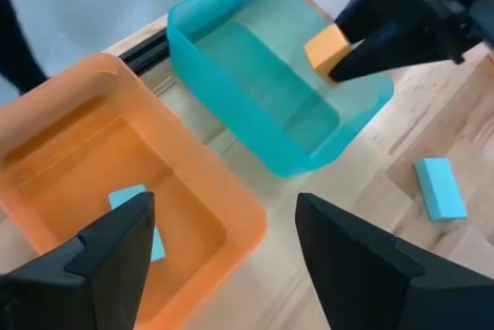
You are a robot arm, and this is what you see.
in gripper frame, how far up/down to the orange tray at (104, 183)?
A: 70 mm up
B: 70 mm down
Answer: B
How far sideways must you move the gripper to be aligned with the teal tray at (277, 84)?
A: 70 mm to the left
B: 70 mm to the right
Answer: B
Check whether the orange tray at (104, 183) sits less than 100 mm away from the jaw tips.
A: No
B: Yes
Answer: A
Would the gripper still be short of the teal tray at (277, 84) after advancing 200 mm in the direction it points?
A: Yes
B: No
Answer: A
